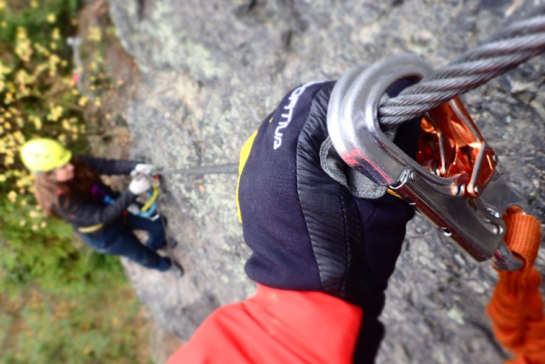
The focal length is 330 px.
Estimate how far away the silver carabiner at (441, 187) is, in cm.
16.7
